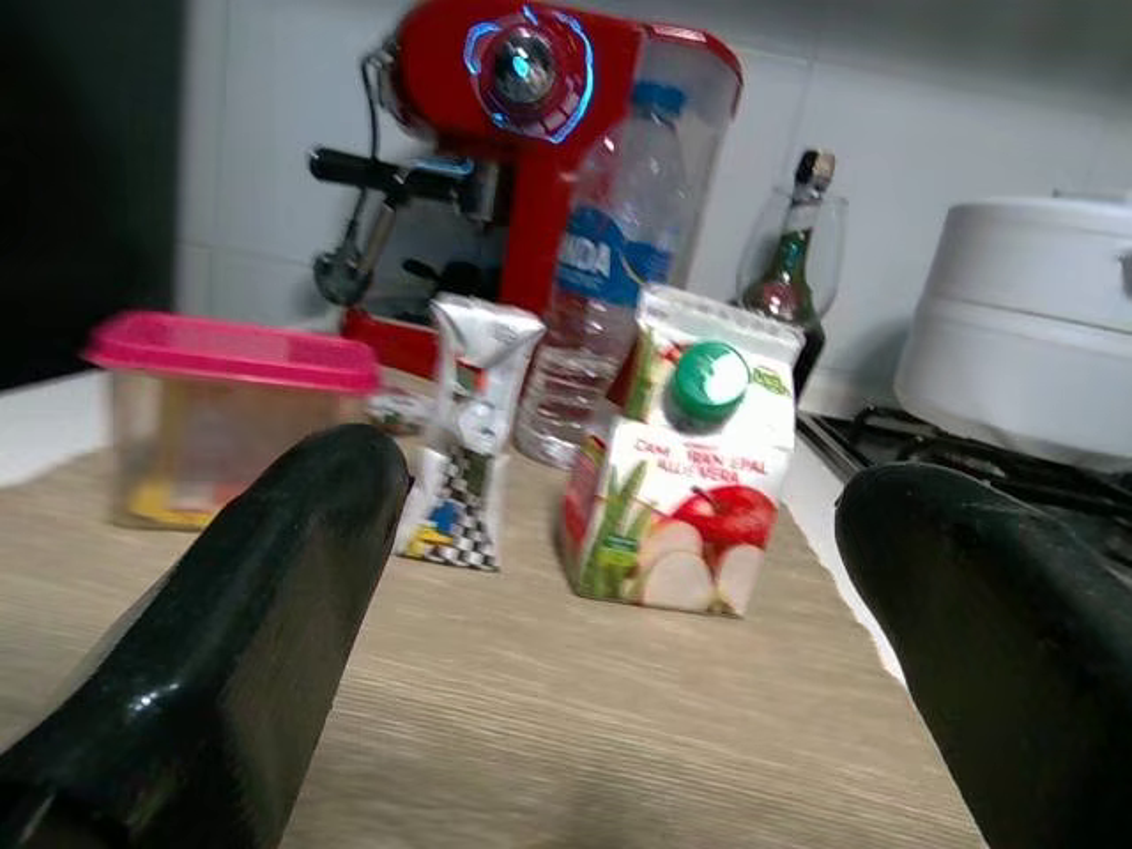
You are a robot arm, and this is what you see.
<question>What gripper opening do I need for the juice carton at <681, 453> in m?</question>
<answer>0.080</answer>
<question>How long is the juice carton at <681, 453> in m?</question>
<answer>0.120</answer>
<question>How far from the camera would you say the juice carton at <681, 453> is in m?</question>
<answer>0.267</answer>
